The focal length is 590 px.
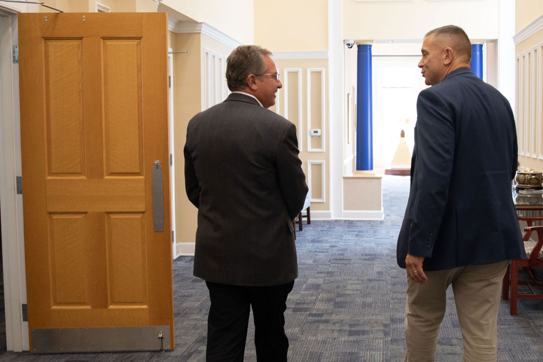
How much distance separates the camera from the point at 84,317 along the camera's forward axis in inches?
153

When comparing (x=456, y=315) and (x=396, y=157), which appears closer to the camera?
(x=456, y=315)

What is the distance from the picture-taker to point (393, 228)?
8296mm

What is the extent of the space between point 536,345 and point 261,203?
2.34 m

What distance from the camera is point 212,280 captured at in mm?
2397

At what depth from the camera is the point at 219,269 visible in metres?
2.38

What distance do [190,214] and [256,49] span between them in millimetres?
4363

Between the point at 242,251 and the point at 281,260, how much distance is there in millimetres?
160

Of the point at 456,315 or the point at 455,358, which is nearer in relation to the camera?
the point at 455,358

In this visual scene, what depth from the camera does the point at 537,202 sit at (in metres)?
4.76

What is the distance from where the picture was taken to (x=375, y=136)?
17.8 m

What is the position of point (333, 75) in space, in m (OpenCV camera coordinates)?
(0.96, -1.63, 9.02)

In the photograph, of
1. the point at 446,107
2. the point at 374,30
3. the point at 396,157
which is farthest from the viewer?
the point at 396,157

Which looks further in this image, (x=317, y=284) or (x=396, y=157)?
(x=396, y=157)

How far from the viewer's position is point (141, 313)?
3.86 meters

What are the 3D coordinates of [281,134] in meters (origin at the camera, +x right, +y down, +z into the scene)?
(0.04, -0.18, 2.33)

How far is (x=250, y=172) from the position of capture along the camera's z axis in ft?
7.63

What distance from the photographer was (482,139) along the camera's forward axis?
7.32 ft

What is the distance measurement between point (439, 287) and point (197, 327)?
233cm

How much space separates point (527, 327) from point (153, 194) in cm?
270

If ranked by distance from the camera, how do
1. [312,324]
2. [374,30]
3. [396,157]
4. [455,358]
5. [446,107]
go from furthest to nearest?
[396,157]
[374,30]
[312,324]
[455,358]
[446,107]

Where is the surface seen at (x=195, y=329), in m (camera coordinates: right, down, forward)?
(-0.52, 1.04, 4.26)

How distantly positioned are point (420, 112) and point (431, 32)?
36 centimetres
